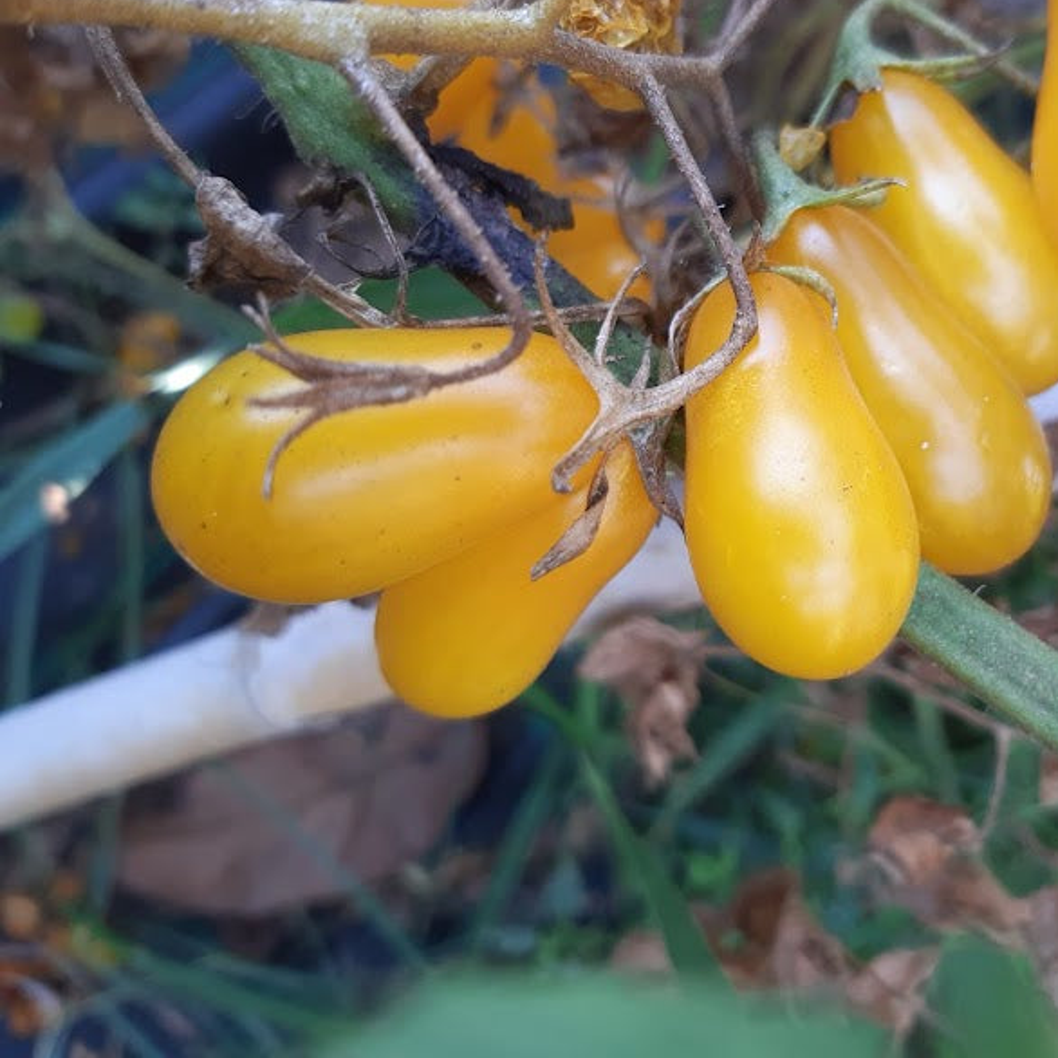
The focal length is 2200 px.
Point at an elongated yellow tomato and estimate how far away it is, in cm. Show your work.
Pixel: (361, 463)
Endpoints: (159, 513), (593, 408)
Apparent span = √((593 − 159)² + (513 − 408)²) = 447 px
Physical span ≈ 4.3 cm
Distance from the camera = focal length × physical span / apparent span = 2200 × 4.3 / 447 = 21.2 cm
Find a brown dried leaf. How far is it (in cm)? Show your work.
Pixel: (298, 815)
Endpoints: (118, 872), (482, 757)
Apparent span = √((482 − 118)² + (872 − 757)²) = 382 px
Physical span ≈ 7.5 cm
Distance from the camera = focal length × physical span / apparent span = 2200 × 7.5 / 382 = 43.2 cm
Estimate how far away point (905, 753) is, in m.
0.41
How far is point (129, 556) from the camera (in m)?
0.43
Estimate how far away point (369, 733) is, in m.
0.44
